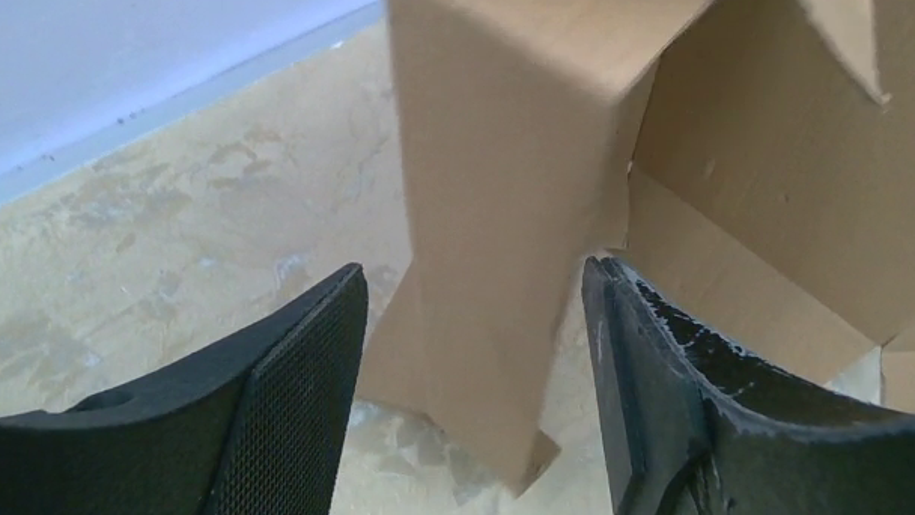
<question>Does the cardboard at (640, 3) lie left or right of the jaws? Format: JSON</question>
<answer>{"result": "right"}</answer>
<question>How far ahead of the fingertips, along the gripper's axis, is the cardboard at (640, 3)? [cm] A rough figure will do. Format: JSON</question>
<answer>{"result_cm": 3}</answer>
